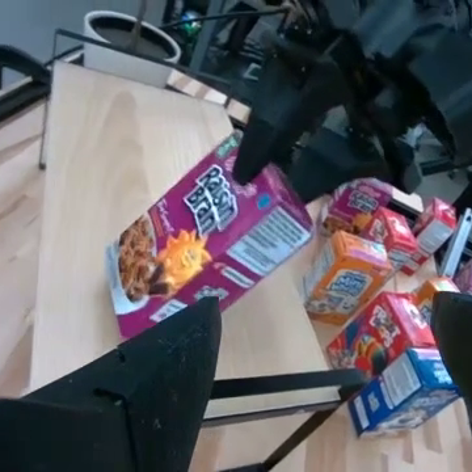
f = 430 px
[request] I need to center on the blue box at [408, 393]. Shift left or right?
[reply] right
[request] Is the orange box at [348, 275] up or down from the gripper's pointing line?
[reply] down
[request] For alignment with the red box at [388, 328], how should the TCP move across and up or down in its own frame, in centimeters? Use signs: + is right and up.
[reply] +10.1, -19.4
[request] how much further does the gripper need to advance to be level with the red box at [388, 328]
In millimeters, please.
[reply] 307
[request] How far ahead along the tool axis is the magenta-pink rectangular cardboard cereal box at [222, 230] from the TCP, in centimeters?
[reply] 12.0
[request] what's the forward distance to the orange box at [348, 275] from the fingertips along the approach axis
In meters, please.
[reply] 0.367
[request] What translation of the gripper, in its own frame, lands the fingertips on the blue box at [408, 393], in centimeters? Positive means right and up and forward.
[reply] +11.0, -23.1, +24.5
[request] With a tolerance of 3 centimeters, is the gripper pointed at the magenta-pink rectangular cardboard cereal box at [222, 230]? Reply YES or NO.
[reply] NO
